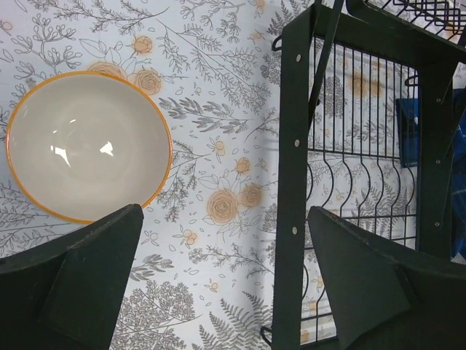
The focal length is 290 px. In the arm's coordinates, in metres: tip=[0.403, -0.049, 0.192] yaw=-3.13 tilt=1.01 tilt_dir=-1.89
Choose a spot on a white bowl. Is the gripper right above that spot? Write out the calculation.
White bowl: at (89, 141)
Where the gripper would land: (153, 202)
Gap right in the image ≈ -0.062 m
Gap up in the image ≈ 0.058 m
Image right, in the arm's axes = (cos(yaw), sin(yaw)) = (cos(-3.13), sin(-3.13)) = (-1.000, -0.012)
Image up, in the arm's axes = (-sin(yaw), cos(yaw)) = (0.012, -1.000)
Move = gap right · image right + gap up · image up = -0.062 · (-1.000, -0.012) + 0.058 · (0.012, -1.000) = (0.063, -0.057) m
Target = tip + move = (0.403, -0.049) + (0.063, -0.057) = (0.466, -0.106) m
Distance to move = √(0.063² + (-0.057)²) = 0.085 m
Lined up (within 0.02 m)? 0.085 ≥ 0.02, so no
